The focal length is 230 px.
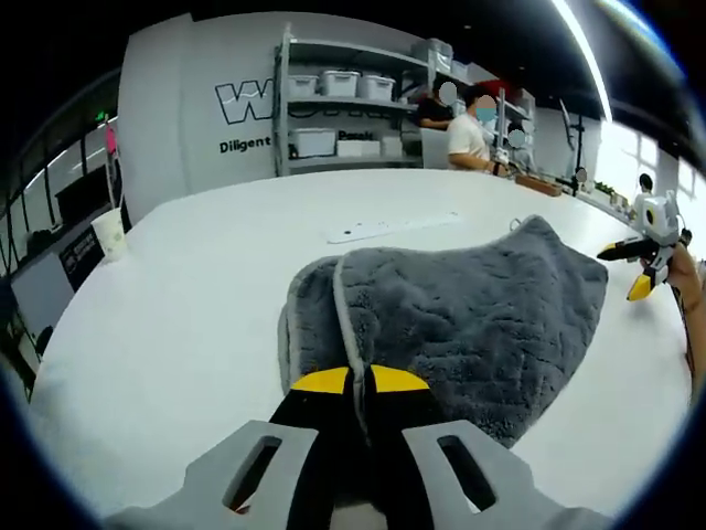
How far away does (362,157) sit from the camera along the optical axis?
6.828 feet

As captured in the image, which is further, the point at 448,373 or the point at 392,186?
the point at 392,186

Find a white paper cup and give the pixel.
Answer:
(109, 233)

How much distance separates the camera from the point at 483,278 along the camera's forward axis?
17.6 cm

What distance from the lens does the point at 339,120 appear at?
2250 mm

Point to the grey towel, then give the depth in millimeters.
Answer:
[464,303], 153 millimeters

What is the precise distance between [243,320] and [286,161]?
1.837m

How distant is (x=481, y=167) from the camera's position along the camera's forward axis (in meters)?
1.163

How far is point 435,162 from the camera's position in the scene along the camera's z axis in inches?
60.58

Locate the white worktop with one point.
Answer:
[188, 309]

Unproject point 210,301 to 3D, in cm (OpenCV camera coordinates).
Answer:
(-13.9, 3.5, 18.7)

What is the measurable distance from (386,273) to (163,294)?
236 mm

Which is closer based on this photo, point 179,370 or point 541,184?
point 179,370

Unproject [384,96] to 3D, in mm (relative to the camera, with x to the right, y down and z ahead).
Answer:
(248, -1556, 1754)

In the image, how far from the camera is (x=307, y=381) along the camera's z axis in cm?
9.0

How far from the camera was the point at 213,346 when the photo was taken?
5.66 inches

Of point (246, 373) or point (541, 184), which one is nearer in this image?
point (246, 373)

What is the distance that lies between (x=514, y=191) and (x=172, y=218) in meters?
1.154

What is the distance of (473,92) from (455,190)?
1.113 meters

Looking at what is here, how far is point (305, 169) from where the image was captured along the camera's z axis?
2250 millimetres
